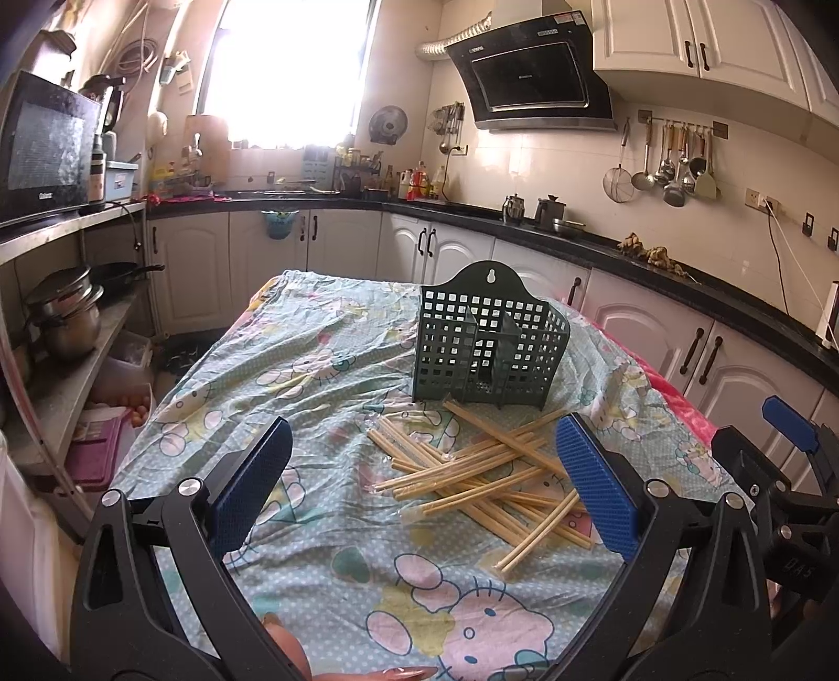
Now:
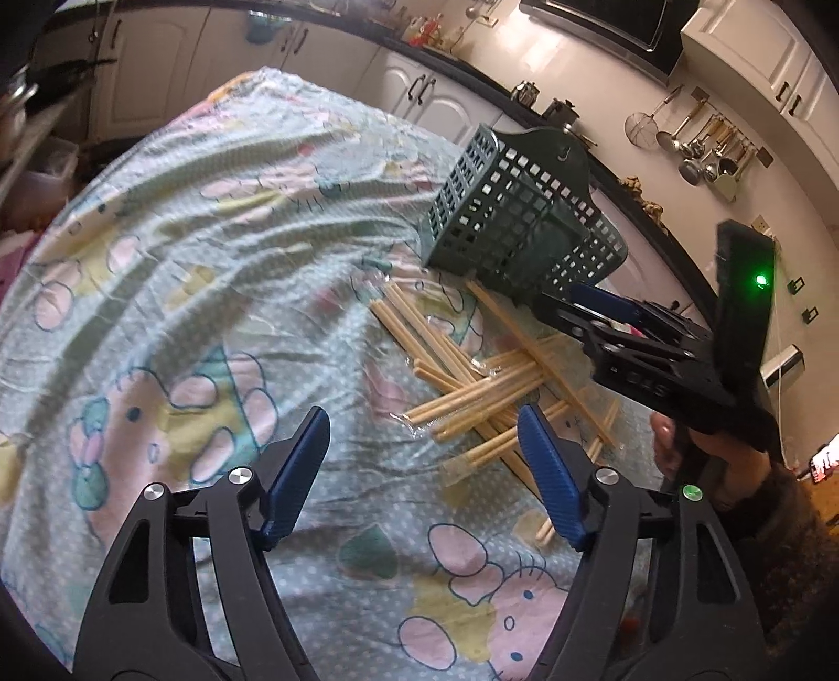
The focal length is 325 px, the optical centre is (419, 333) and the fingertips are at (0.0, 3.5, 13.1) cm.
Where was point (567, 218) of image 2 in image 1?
[509, 325]
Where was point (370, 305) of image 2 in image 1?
[366, 433]
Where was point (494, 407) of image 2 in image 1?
[456, 478]
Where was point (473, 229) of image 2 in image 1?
[437, 364]
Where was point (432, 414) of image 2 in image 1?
[394, 483]
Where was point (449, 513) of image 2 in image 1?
[415, 548]
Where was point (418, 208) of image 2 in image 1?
[411, 359]
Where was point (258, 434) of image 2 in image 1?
[293, 502]
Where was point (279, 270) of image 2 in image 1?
[308, 422]
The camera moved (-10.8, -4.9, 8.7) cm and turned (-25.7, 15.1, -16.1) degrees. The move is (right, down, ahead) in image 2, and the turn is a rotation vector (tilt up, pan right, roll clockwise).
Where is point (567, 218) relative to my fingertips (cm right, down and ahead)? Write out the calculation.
Match in image 1: (509, 325)
Lens distortion: too large to triangulate
Depth ≈ 23.9 cm
Right of the camera ≈ 12.5 cm
Down from the camera ≈ -9.7 cm
Offset = (right, down, depth) - fingertips = (12.5, -9.7, 23.9) - (0.0, 3.5, 13.1) = (12.5, -13.2, 10.8) cm
If I closed now, would that point be between the fingertips? no
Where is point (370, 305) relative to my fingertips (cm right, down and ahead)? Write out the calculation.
Match in image 1: (366, 433)
Lens distortion: small
With the camera's turn undone = (366, 433) rotated by (25.7, -15.1, 16.1) degrees = (267, 254)
Parallax in x = 267 - 370 = -103 px
Pixels from centre = 267 - 419 = -152 px
Depth = (focal length * move right - pixels from centre * move ahead) / parallax = (325 * (-10.8) - (-152) * 8.7) / (-103) = (-3510 - (-1322.4)) / (-103) = -2187.6 / (-103) = 21.2 cm
Right of the camera = (x - centre x) * depth / focal length = (370 - 419) * 21.2 / 325 = -3.2 cm
Down from the camera = (y - centre y) * depth / focal length = (305 - 333) * 21.2 / 325 = -1.8 cm
Offset = (right, down, depth) - fingertips = (-3.2, -1.8, 21.2) - (0.0, 3.5, 13.1) = (-3.2, -5.3, 8.1) cm
If I closed now, would that point be between the fingertips? no
